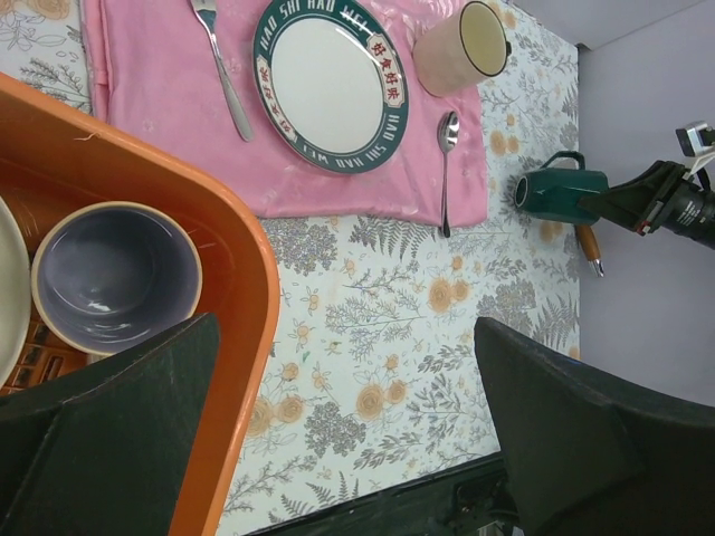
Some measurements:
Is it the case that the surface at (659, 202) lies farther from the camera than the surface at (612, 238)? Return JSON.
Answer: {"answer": false}
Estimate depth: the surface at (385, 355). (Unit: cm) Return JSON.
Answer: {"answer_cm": 53.4}
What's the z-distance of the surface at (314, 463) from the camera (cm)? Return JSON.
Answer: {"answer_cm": 47.3}
